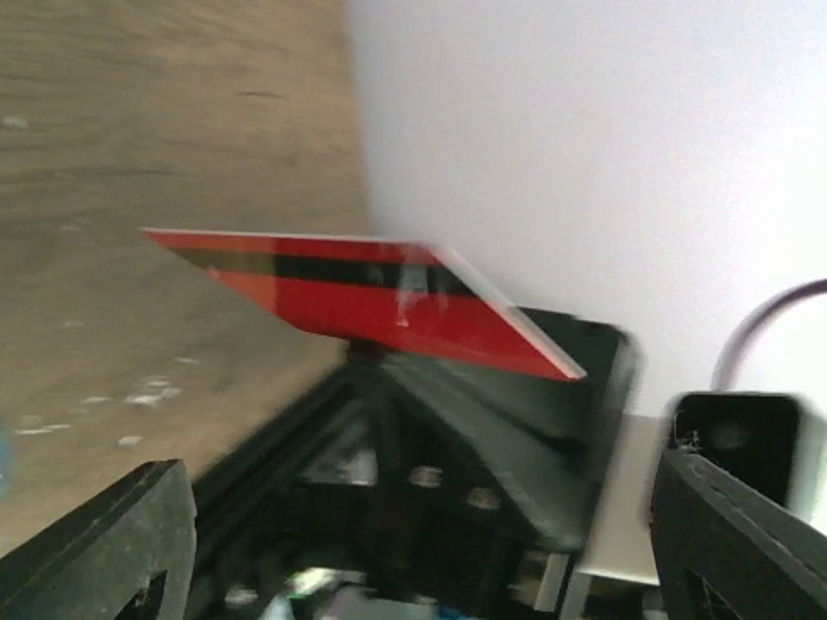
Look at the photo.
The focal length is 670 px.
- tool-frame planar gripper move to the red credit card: Left 0.3 cm; up 0.6 cm
